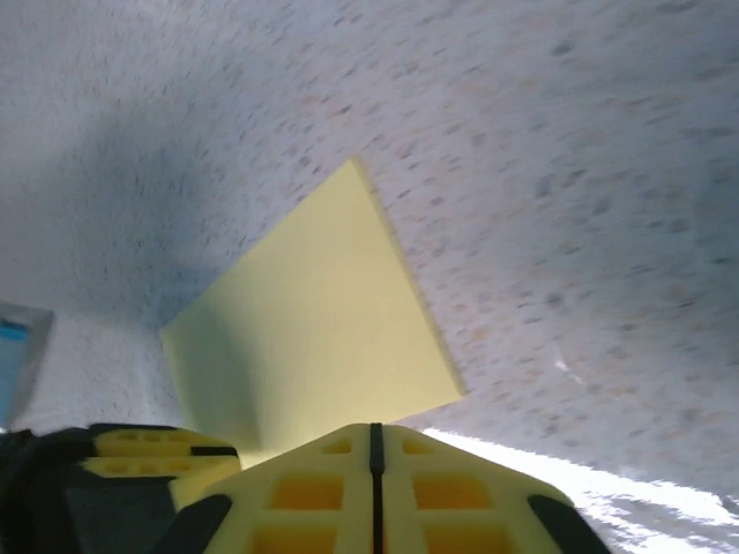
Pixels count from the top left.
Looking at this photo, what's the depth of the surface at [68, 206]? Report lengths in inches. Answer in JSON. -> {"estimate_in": 14.2}
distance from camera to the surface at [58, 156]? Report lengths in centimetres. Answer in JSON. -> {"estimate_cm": 36.4}
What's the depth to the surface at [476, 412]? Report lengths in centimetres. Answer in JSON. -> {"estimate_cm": 14.8}
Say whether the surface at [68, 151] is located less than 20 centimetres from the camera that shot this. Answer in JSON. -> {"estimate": false}
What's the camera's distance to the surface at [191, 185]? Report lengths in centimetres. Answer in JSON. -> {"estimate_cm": 24.2}
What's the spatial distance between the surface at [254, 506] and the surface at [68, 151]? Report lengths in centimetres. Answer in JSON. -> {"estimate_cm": 38.5}
